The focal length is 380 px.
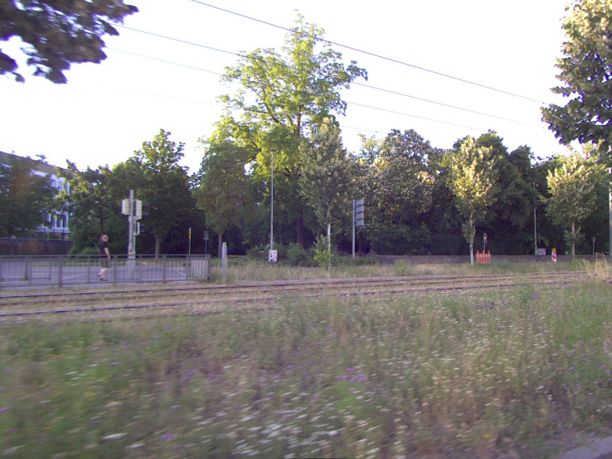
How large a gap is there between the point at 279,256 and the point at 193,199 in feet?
37.3

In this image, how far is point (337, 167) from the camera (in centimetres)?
1785

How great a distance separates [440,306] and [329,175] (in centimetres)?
1229

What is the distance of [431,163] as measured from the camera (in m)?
35.5

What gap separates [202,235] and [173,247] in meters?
5.65

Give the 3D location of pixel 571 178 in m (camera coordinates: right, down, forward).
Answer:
(18.95, -3.52, 26.07)

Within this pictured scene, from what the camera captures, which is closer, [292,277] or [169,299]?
[169,299]

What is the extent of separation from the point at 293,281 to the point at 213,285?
9.03 feet

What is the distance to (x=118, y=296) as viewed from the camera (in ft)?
31.9

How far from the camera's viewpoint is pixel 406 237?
114 ft

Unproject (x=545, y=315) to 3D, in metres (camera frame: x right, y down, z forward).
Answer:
(3.54, 1.22, 5.41)

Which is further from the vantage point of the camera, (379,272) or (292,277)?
(379,272)

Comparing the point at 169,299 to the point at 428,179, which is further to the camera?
the point at 428,179

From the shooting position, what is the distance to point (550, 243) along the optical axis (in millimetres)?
43552

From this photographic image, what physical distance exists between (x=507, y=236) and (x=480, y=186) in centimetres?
2299

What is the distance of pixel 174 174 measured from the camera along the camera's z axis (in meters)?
32.5

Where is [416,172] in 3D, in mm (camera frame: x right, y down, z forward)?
(9857, -4861, 33215)

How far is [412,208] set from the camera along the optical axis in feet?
141

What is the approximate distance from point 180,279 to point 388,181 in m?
24.2

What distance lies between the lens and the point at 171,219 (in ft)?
122

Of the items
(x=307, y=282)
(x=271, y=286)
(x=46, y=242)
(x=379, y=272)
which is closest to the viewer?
(x=271, y=286)

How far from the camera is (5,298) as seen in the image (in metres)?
9.50

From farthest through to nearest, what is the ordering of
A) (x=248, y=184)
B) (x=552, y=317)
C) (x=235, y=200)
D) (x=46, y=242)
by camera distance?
(x=46, y=242) → (x=248, y=184) → (x=235, y=200) → (x=552, y=317)
